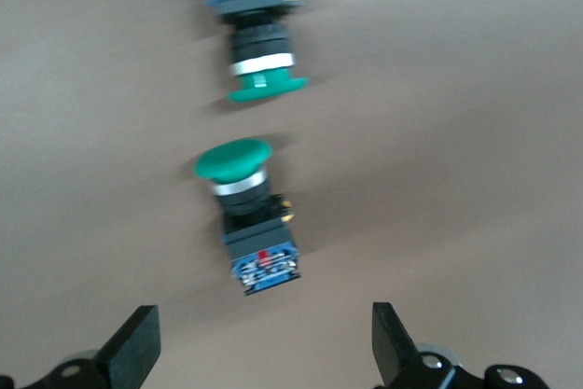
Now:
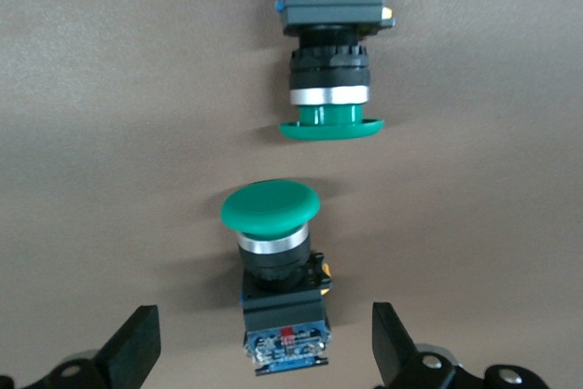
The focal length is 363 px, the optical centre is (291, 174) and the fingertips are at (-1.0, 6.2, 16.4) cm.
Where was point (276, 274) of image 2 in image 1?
[245, 209]
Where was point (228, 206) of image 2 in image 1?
[199, 163]
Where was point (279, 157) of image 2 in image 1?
[234, 121]
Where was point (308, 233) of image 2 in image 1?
[267, 177]
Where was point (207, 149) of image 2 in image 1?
[176, 125]
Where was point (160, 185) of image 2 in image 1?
[143, 160]
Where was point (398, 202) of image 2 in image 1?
[337, 144]
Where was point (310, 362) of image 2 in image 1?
[286, 277]
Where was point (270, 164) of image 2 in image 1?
[229, 128]
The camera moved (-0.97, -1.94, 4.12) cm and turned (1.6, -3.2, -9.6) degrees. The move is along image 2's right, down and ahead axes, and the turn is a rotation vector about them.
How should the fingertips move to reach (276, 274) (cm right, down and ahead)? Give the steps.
Same point in image 1: (245, 209)
Lens distortion: small
With the camera's turn undone = (245, 209) rotated by (-1.6, 3.2, 9.6) degrees = (259, 213)
Parallax in y = 213 − 274 = -61 px
Pixels from centre = 213 − 174 = 39 px
Depth = (focal length × move down − pixels from centre × move ahead) / parallax = (363 × (-1.94) − 39 × 4.12) / (-61) = (-704.22 − 160.68) / (-61) = -864.9 / (-61) = 14.2 cm
Right of the camera = (x − centre x) × depth / focal length = (276 − 291) × 14.2 / 363 = -0.6 cm
Down from the camera = (y − centre y) × depth / focal length = (274 − 174) × 14.2 / 363 = 3.9 cm
From the fingertips = (right, down, depth) − fingertips = (-0.6, 3.9, 14.2) − (-1.0, 6.2, 16.4) = (0.4, -2.3, -2.2) cm
If I closed now, would that point be between the fingertips? no
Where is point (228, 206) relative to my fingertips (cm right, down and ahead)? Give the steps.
Same point in image 1: (199, 163)
Lens distortion: small
With the camera's turn undone = (199, 163) rotated by (-1.6, 3.2, 9.6) degrees = (223, 160)
Parallax in y = 160 − 206 = -46 px
Pixels from centre = 160 − 174 = -14 px
Depth = (focal length × move down − pixels from centre × move ahead) / parallax = (363 × (-1.94) − (-14) × 4.12) / (-46) = (-704.22 − (-57.68)) / (-46) = -646.54 / (-46) = 14.1 cm
Right of the camera = (x − centre x) × depth / focal length = (228 − 291) × 14.1 / 363 = -2.4 cm
Down from the camera = (y − centre y) × depth / focal length = (206 − 174) × 14.1 / 363 = 1.2 cm
From the fingertips = (right, down, depth) − fingertips = (-2.4, 1.2, 14.1) − (-1.0, 6.2, 16.4) = (-1.4, -5.0, -2.3) cm
If I closed now, would that point be between the fingertips? no
